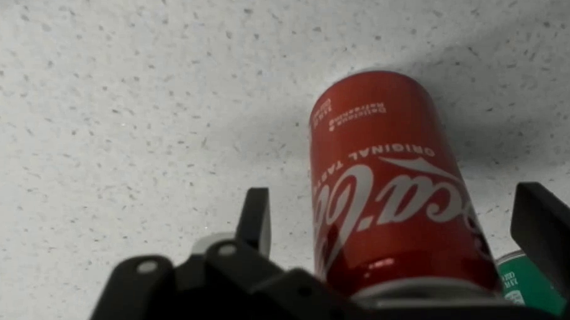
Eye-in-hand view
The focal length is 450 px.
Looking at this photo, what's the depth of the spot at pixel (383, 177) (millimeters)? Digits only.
141
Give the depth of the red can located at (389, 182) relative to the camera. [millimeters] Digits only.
140
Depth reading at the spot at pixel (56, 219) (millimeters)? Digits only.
261
